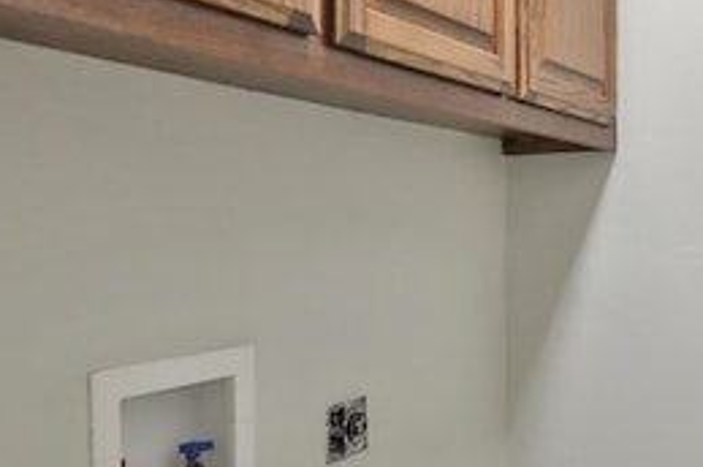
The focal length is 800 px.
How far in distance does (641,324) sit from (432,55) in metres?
0.92

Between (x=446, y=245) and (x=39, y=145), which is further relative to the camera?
(x=446, y=245)

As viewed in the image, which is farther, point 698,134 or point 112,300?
point 698,134

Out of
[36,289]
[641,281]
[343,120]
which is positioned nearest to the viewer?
[36,289]

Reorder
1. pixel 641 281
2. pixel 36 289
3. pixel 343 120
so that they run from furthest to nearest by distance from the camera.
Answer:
pixel 641 281, pixel 343 120, pixel 36 289

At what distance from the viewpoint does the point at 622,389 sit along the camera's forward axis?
1.73 metres

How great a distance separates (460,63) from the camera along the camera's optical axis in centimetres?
115

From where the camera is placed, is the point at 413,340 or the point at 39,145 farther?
the point at 413,340

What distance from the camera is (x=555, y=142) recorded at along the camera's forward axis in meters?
1.74

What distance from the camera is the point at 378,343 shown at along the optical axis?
1.53m

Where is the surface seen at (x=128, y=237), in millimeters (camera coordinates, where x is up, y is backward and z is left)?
(-5, -1100, 273)

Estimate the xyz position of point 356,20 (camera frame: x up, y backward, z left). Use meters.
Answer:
(0.25, -0.96, -0.01)

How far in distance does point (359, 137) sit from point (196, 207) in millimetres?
394

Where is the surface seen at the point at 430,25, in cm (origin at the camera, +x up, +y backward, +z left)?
(29, -110, -11)

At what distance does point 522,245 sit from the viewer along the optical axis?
188 centimetres

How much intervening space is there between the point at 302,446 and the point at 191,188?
0.48 metres

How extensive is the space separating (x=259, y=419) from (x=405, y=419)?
0.41 meters

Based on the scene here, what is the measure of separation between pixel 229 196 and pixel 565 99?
2.14ft

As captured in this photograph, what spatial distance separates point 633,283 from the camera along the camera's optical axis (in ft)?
5.61

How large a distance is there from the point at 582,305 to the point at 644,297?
0.15m

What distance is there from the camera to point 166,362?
3.73 feet

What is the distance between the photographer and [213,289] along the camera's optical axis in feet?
3.98

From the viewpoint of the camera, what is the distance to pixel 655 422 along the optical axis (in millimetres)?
1686
